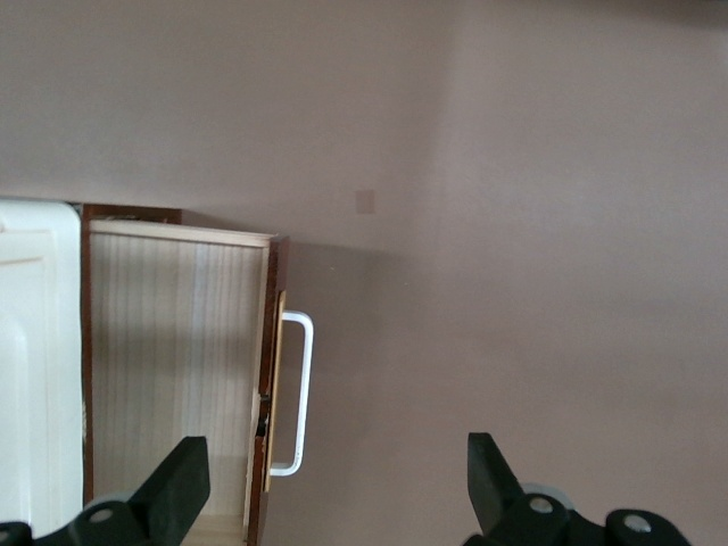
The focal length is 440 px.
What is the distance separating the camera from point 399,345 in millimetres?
594

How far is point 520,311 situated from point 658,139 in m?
0.281

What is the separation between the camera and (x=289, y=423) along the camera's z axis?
60.6cm

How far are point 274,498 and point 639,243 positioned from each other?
24.10 inches

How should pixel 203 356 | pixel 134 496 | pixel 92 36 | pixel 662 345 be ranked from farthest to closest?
pixel 662 345 → pixel 92 36 → pixel 203 356 → pixel 134 496

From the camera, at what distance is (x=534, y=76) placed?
0.548m

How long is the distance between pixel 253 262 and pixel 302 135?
208mm

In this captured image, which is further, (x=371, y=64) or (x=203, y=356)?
(x=371, y=64)

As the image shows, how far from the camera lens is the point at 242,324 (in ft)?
1.422

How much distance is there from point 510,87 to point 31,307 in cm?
54.5

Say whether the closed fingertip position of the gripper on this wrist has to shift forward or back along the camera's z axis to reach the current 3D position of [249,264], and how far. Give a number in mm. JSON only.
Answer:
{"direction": "forward", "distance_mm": 259}

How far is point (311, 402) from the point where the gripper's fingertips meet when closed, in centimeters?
45.9

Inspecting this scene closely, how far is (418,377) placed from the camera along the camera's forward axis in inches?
23.71

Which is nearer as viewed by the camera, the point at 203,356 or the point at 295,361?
the point at 203,356

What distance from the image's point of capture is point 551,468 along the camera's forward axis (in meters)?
0.629

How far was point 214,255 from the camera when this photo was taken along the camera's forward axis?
0.422 meters

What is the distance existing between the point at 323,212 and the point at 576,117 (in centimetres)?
34.3

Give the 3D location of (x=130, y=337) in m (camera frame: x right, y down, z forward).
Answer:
(-0.226, 0.055, 0.419)

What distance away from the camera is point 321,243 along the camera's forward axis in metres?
0.571

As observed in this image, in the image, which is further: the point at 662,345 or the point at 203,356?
the point at 662,345

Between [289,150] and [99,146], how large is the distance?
23.5 centimetres

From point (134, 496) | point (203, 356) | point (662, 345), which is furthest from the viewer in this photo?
point (662, 345)

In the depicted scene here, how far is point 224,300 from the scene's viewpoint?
16.93 inches

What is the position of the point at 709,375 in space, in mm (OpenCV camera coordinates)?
(480, 135, 616)

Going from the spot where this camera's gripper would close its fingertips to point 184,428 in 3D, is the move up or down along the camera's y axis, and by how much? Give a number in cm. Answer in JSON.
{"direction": "down", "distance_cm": 10.0}

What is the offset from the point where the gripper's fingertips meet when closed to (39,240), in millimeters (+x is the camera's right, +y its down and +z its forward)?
(-220, -80, 146)

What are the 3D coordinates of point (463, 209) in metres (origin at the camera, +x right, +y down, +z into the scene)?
(0.124, -0.090, 0.570)
